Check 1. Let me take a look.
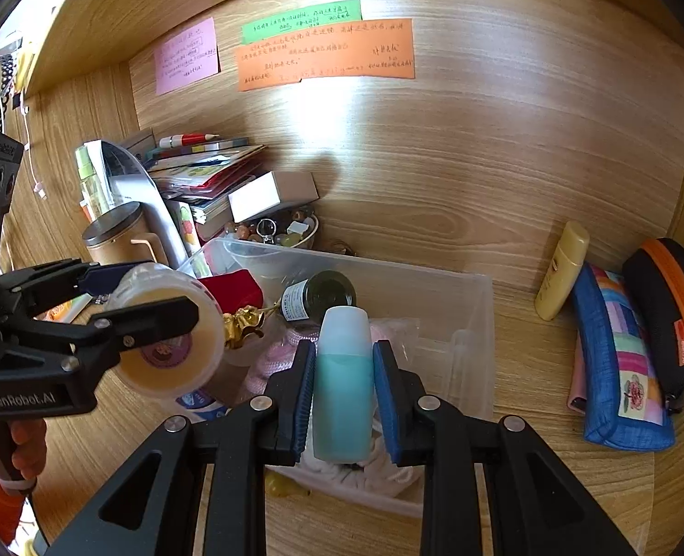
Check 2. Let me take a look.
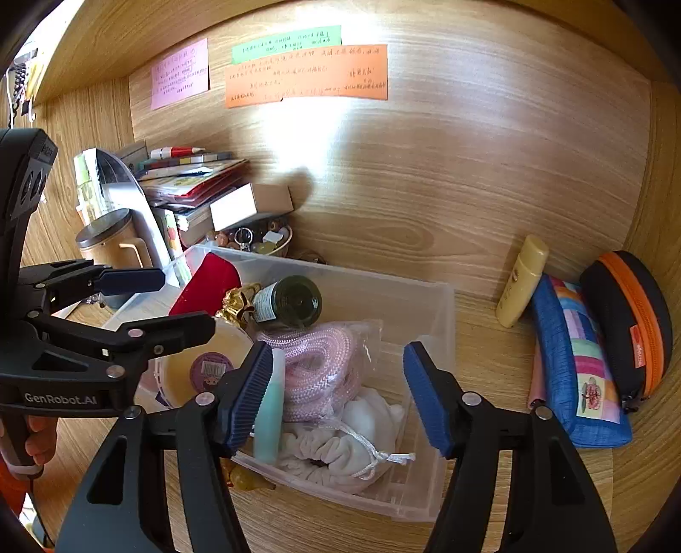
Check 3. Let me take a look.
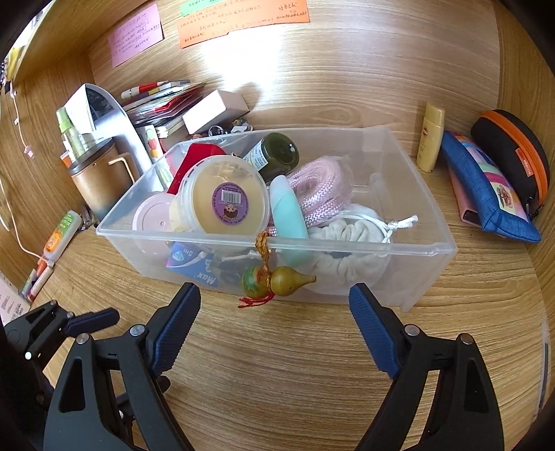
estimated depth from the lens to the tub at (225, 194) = 14.1 cm.
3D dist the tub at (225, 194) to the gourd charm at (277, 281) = 6.8 cm.
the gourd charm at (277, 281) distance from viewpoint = 11.2 cm.
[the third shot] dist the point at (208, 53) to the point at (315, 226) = 32.3 cm.
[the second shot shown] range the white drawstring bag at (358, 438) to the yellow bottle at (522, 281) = 21.8 cm.
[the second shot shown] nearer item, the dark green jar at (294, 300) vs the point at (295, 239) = The dark green jar at (294, 300).
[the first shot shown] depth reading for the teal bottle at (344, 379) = 10.7 cm.
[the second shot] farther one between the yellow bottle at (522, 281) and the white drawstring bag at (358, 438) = The yellow bottle.
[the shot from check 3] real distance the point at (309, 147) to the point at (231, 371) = 22.4 cm.
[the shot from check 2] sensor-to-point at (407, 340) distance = 23.5 cm.
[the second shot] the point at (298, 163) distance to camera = 29.0 cm.
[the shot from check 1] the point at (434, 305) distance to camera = 21.9 cm.
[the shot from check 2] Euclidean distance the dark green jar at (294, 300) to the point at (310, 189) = 16.8 cm.
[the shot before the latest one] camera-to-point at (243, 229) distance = 28.4 cm.
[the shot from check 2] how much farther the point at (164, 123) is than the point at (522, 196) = 9.4 cm.
